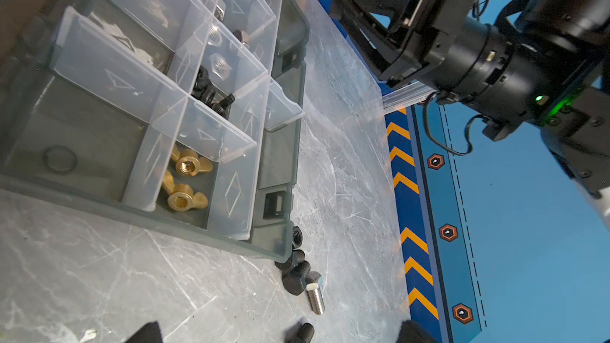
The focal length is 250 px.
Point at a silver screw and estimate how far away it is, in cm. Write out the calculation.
Location: (315, 279)
Edge pixels: (313, 271), (315, 313)
Size in pixels = sqrt((315 - 313)^2 + (313 - 271)^2) = 42 px
Real size ≈ 5.3 cm
Distance = focal length * real size / size in pixels = 250 * 5.3 / 42 = 31.5 cm
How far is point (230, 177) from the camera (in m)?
0.211
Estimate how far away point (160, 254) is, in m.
0.187
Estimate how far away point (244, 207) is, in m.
0.186
